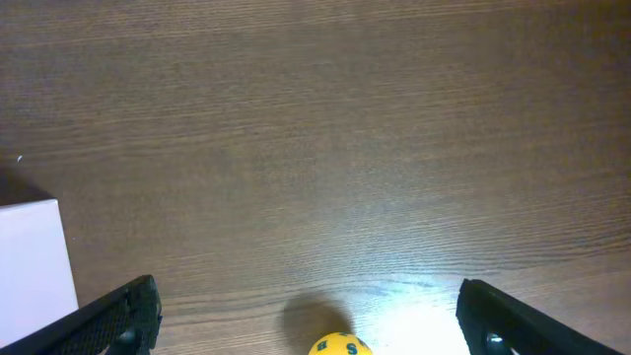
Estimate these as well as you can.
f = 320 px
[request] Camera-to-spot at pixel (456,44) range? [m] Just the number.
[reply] 0.323
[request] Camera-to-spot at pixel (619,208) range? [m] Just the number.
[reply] 0.358
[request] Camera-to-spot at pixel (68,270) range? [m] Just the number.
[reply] 0.287
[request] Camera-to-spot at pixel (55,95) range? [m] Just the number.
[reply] 0.279
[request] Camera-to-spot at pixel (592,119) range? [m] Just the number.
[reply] 0.347
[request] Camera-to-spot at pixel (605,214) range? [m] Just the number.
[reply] 0.356
